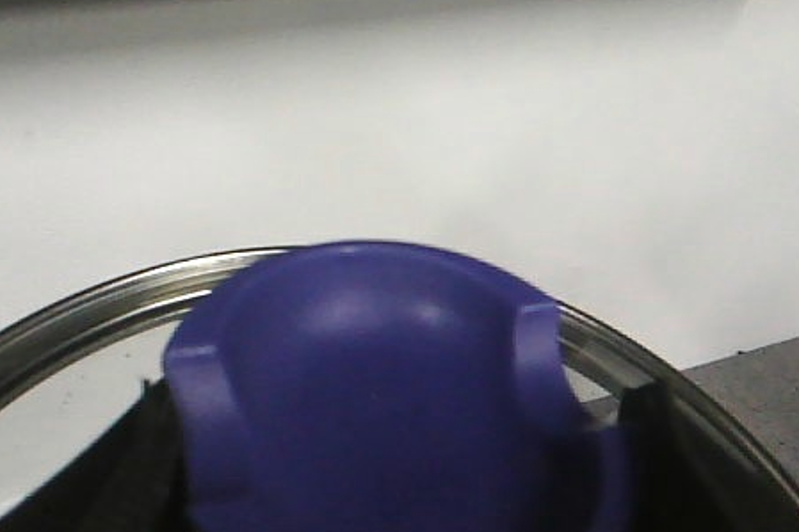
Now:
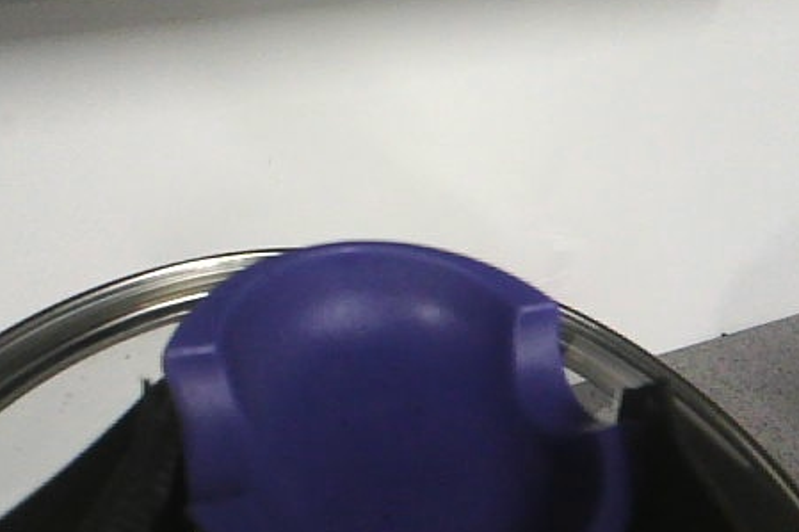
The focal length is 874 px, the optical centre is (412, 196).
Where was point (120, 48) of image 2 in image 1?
[135, 66]
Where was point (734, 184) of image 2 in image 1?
[750, 200]
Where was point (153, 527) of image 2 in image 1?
on the gripper
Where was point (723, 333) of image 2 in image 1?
[739, 351]
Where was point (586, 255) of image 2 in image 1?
[600, 271]
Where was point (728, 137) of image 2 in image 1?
[745, 154]
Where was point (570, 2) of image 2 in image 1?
[585, 19]
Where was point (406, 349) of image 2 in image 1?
moved
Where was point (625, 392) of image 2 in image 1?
on the gripper
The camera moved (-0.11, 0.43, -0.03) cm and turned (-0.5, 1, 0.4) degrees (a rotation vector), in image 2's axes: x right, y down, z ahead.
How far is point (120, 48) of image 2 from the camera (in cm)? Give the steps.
In image 1: (135, 66)
Lens distortion: small
With the camera's turn undone = (135, 66) rotated by (0.5, -1, -0.4) degrees = (117, 59)
Parallax in y = 59 - 48 = 11 px
Pixels from centre = 59 - 196 = -137 px
Depth = (focal length · move down - pixels from centre · move ahead) / parallax = (874 · 0.43 - (-137) · (-0.03)) / 11 = (375.82 - 4.11) / 11 = 371.71 / 11 = 33.8 cm
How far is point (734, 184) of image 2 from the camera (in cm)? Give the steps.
In image 1: (750, 200)
Lens distortion: small
With the camera's turn undone = (750, 200) rotated by (0.5, -1, -0.4) degrees = (733, 190)
Parallax in y = 190 - 184 = 6 px, too small to triangulate
Estimated depth ≈ 52.5 cm
